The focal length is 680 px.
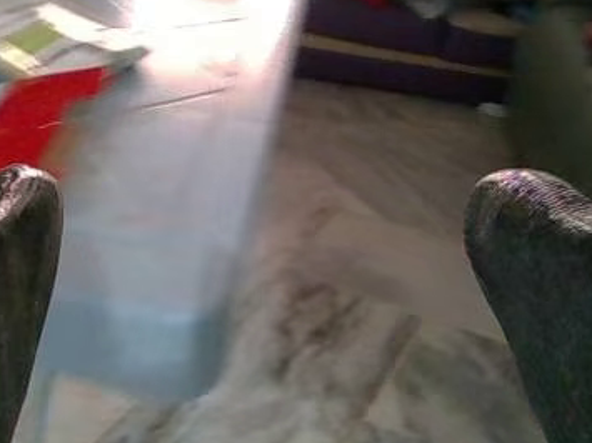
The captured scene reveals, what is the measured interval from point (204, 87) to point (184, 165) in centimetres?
9.7

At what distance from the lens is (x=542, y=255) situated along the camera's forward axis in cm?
8.7

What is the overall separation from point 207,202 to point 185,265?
0.042 meters

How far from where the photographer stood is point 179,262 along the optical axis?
0.762ft

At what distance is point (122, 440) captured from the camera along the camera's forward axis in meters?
1.005

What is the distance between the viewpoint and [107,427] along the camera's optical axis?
1018 millimetres

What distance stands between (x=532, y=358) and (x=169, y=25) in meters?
0.420

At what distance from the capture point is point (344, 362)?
1.226 meters

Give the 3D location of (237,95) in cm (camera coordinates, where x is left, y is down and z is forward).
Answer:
(3.2, -7.0, 36.7)

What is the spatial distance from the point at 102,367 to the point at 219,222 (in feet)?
0.229

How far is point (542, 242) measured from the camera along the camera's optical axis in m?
0.087

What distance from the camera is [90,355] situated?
0.215 meters

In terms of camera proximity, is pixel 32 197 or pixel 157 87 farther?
pixel 157 87

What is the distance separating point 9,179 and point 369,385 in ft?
3.781

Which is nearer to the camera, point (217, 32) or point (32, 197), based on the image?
point (32, 197)

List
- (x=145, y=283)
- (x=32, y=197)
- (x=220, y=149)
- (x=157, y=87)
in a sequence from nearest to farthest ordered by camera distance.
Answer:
(x=32, y=197) < (x=145, y=283) < (x=220, y=149) < (x=157, y=87)

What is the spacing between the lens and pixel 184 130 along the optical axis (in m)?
0.319

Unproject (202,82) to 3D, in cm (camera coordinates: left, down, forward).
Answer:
(5.3, -7.9, 37.6)

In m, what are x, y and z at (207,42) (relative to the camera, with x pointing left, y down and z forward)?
(0.059, -0.121, 0.441)

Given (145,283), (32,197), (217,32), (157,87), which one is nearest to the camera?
(32,197)

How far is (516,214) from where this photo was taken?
9.3 centimetres

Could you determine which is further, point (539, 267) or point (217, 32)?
point (217, 32)

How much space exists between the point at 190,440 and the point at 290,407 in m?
0.175
